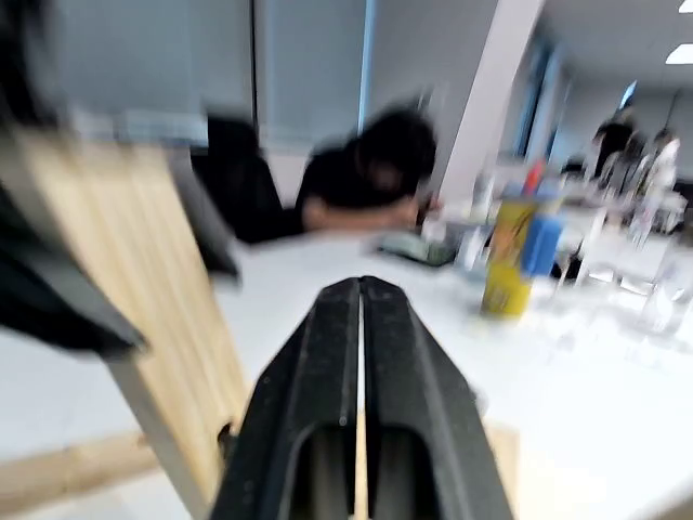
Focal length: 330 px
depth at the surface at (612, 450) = 11.6 in
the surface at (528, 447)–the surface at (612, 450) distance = 3.1 in
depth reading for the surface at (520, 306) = 21.4 in
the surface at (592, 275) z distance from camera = 28.4 in
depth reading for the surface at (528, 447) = 11.6 in
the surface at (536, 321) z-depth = 21.4 in
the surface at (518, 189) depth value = 19.4 in
